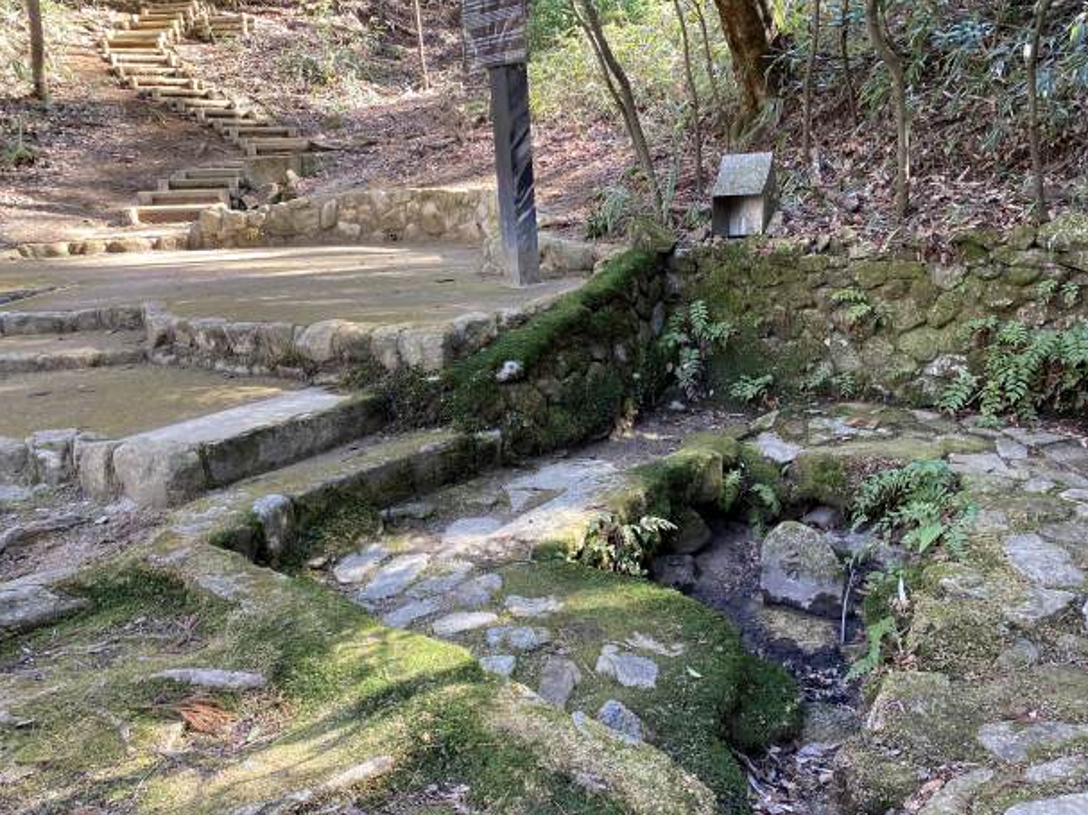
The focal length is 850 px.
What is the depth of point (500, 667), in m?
2.654
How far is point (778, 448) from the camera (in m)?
4.416
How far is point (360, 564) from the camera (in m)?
3.297
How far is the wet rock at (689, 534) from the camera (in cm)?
399.0
